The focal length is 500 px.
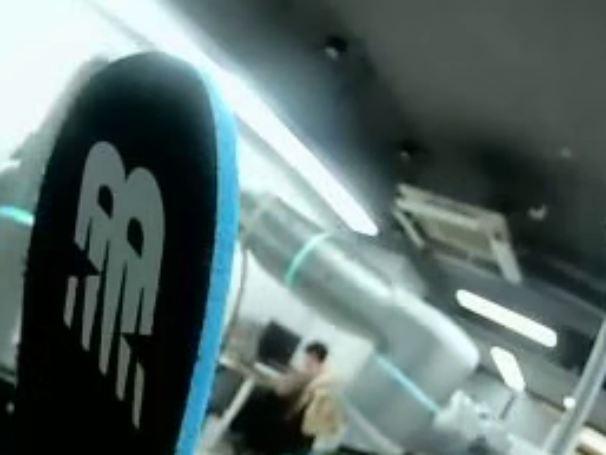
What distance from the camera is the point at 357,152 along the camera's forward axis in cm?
487.8

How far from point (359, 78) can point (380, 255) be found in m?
2.017

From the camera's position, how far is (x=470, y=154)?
4262 millimetres

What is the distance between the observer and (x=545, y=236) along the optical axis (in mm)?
4534

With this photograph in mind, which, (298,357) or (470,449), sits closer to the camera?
(470,449)

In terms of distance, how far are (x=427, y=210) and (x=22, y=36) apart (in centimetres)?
315.3

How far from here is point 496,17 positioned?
2.733 meters

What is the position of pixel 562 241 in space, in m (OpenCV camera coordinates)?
(2.592, 0.041, 4.458)

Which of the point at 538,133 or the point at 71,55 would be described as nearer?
the point at 71,55

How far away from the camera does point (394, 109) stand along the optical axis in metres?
4.318

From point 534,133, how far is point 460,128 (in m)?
0.685

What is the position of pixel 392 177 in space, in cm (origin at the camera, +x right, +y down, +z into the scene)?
(97.6, -53.8, 530.9)

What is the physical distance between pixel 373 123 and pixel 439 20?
68.52 inches

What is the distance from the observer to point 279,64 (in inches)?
156.56

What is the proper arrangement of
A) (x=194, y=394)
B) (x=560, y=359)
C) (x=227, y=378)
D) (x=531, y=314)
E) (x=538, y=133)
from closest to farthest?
(x=194, y=394), (x=538, y=133), (x=227, y=378), (x=531, y=314), (x=560, y=359)

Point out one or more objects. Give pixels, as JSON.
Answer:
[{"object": "insole", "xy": [121, 291]}]

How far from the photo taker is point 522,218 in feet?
13.226

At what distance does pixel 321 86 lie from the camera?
4.395m
